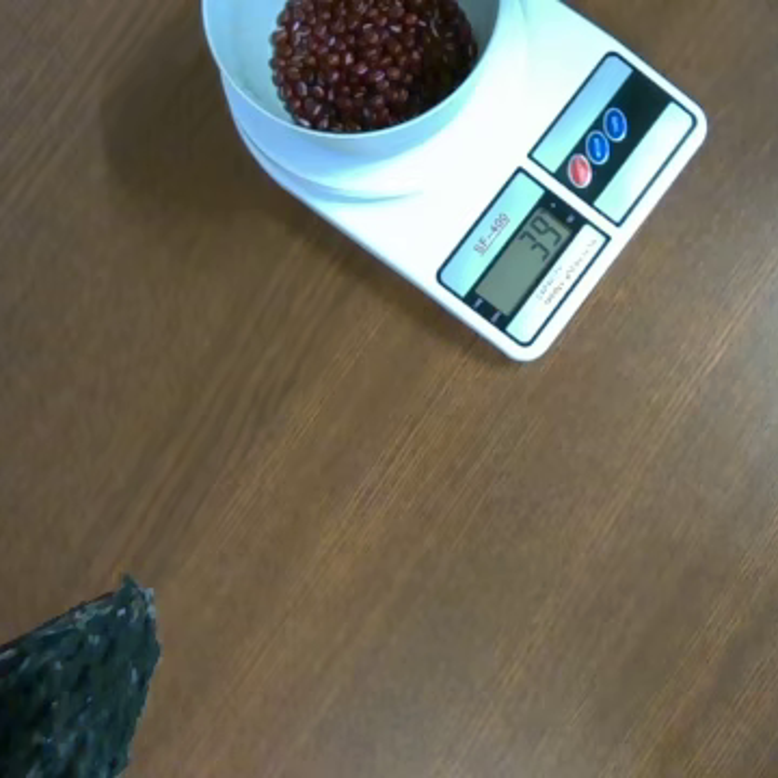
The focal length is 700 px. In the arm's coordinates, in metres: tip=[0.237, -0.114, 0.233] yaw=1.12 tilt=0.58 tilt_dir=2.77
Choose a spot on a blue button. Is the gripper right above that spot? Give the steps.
Blue button: pixel (614, 119)
Going straight down, the gripper lands at: (516, 521)
Offset right in the image ≈ 0.047 m
Offset up in the image ≈ 0.193 m
Image right, in the arm's axes = (cos(yaw), sin(yaw)) = (cos(1.12), sin(1.12)) = (0.436, 0.900)
Image up, in the arm's axes = (-sin(yaw), cos(yaw)) = (-0.900, 0.436)
Move = offset right * image right + offset up * image up = 0.047 * (0.436, 0.900) + 0.193 * (-0.900, 0.436) = (-0.153, 0.126) m
New position = tip + move = (0.237, -0.114) + (-0.153, 0.126) = (0.084, 0.012) m
Distance to move = sqrt((-0.153)^2 + 0.126^2) = 0.198 m
Lined up (within 0.02 m)? 0.198 >= 0.02, so no
